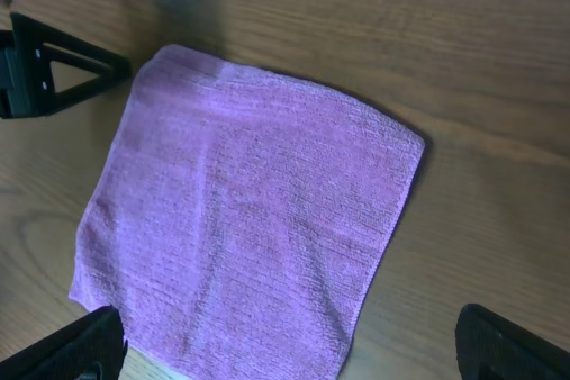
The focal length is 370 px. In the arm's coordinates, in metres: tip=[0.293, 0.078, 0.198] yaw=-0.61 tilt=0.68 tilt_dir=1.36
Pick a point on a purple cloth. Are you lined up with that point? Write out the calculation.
Purple cloth: pixel (246, 202)
Where the gripper would land if lowered straight down: (364, 293)
Offset right in the image ≈ -0.102 m
Offset up in the image ≈ 0.078 m
Image right, in the arm's axes = (cos(yaw), sin(yaw)) = (cos(-0.61), sin(-0.61)) = (0.820, -0.573)
Image up, in the arm's axes = (-sin(yaw), cos(yaw)) = (0.573, 0.820)
Move = offset right * image right + offset up * image up = -0.102 * (0.820, -0.573) + 0.078 * (0.573, 0.820) = (-0.039, 0.122) m
New position = tip + move = (0.293, 0.078) + (-0.039, 0.122) = (0.254, 0.200) m
Length of the move = sqrt((-0.039)^2 + 0.122^2) = 0.128 m
Lined up (within 0.02 m)? 0.128 >= 0.02, so no
